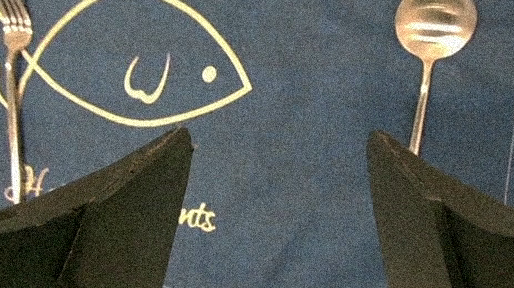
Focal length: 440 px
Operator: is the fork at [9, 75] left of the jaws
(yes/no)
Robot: Yes
